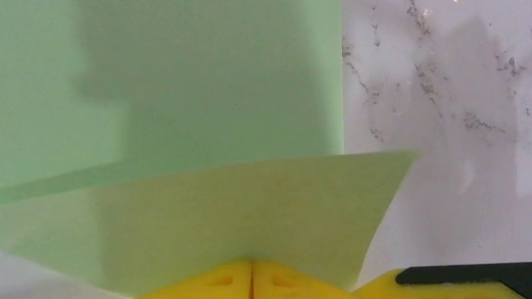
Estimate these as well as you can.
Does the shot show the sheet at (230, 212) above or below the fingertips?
above
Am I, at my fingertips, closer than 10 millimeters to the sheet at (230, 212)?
no
